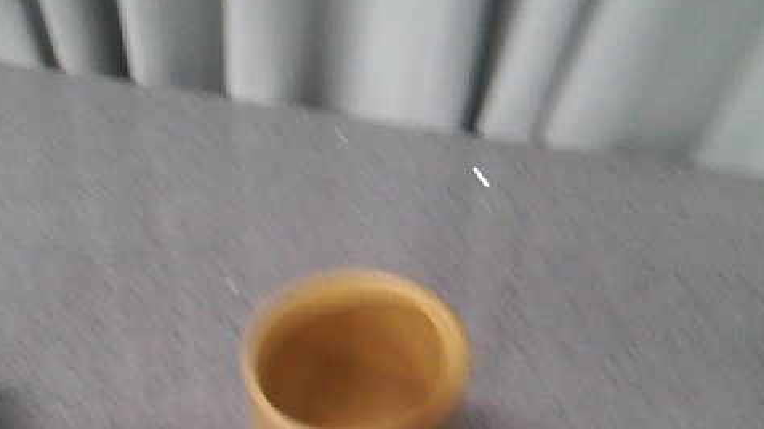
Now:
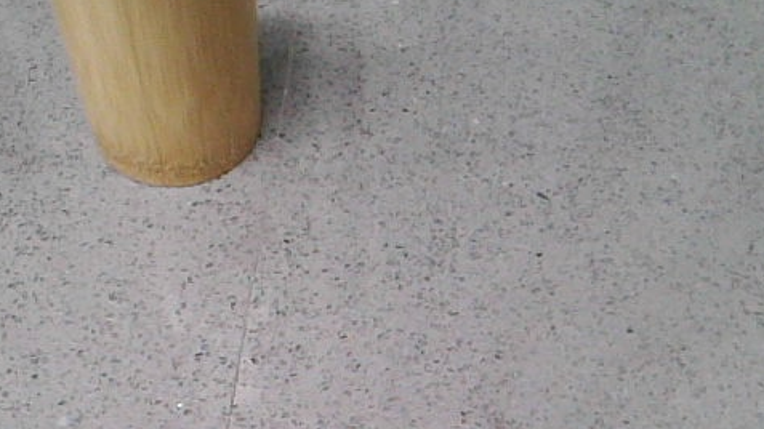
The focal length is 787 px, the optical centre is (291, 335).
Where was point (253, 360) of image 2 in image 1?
out of view
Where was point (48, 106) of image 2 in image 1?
out of view
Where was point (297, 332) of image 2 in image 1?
out of view
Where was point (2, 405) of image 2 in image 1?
out of view
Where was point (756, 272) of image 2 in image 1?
out of view
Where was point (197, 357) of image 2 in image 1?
out of view
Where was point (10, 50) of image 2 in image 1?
[193, 403]
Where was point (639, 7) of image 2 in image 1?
out of view
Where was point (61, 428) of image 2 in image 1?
out of view
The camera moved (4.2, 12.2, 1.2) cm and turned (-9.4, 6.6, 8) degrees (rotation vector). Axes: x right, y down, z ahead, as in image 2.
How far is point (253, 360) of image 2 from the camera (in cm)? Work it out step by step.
Same point in image 1: out of view, so can't triangulate
Estimated depth: about 30.9 cm
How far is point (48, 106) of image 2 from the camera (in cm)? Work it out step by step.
Same point in image 1: out of view, so can't triangulate
Estimated depth: about 38.0 cm
